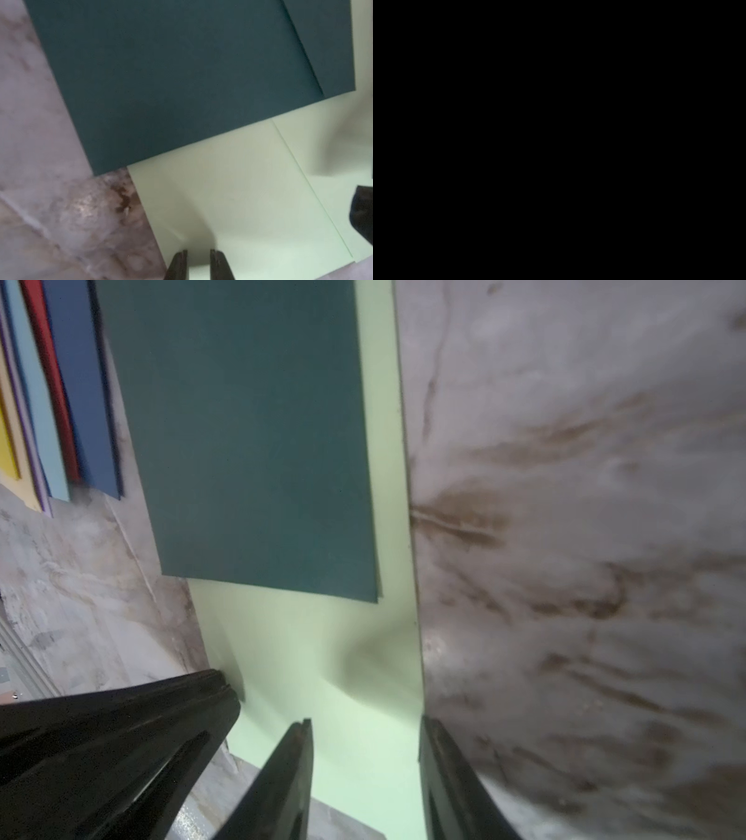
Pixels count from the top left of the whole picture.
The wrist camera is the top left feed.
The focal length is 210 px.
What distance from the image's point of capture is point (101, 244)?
90mm

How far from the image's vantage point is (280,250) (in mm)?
101

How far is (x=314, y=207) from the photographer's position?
3.86 inches

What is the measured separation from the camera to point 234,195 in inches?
3.60

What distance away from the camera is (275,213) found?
0.314ft

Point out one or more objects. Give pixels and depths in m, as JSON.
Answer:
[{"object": "light green envelope", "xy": [244, 202], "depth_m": 0.093}]

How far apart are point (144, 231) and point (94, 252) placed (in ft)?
0.07

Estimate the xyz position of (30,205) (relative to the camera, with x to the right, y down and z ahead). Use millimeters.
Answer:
(-59, 23, 83)

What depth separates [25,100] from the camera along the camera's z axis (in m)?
0.07

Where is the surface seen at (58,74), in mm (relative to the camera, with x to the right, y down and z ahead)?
(-42, -20, 73)

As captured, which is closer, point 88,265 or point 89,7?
point 89,7

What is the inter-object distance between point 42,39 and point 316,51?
0.10 metres

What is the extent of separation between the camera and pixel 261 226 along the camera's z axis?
0.10 m

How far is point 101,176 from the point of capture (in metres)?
0.08

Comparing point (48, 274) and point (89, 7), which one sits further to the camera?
point (48, 274)

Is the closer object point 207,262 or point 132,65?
point 132,65

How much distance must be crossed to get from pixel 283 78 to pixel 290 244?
0.07 metres

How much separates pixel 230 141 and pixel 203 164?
0.01m
